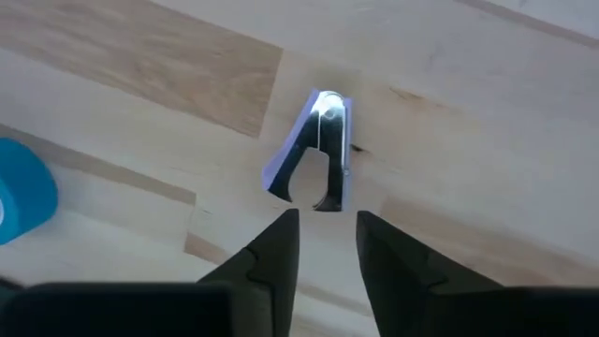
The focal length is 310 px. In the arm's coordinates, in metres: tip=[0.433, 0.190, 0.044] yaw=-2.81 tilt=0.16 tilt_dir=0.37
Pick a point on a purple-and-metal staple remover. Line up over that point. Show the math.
Purple-and-metal staple remover: pixel (335, 140)
Spot straight below the gripper: (335, 177)
Gap right in the picture ~ -0.001 m
Gap up in the picture ~ 0.018 m
Picture right, in the arm's axes = (cos(yaw), sin(yaw)) = (cos(-2.81), sin(-2.81)) = (-0.946, -0.326)
Picture up, in the arm's axes = (-sin(yaw), cos(yaw)) = (0.326, -0.946)
Move = gap right * picture right + gap up * picture up = -0.001 * (-0.946, -0.326) + 0.018 * (0.326, -0.946) = (0.007, -0.017) m
New position = tip + move = (0.433, 0.190) + (0.007, -0.017) = (0.440, 0.173) m
Distance to move = sqrt(0.007**2 + (-0.017)**2) = 0.018 m
Lined up already (within 0.02 m)? 0.018 < 0.02, so yes
